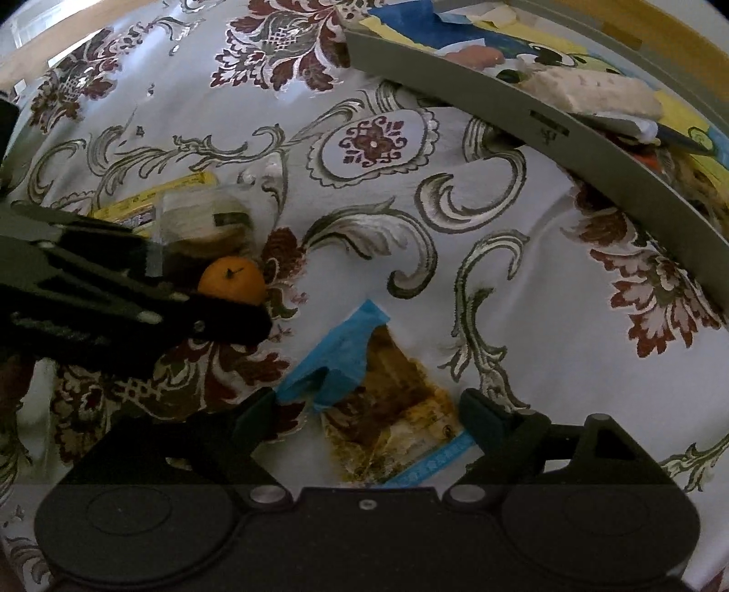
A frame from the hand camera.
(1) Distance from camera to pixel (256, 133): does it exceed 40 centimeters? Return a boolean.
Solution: false
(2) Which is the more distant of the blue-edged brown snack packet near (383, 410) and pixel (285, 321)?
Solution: pixel (285, 321)
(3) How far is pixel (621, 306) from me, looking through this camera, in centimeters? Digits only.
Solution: 12.9
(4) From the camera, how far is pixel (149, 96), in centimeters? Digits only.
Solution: 21.0
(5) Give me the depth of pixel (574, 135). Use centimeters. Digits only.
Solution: 13.3
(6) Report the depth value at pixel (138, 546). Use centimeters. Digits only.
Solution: 3.5
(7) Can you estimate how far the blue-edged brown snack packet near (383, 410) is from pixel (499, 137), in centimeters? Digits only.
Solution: 18.1
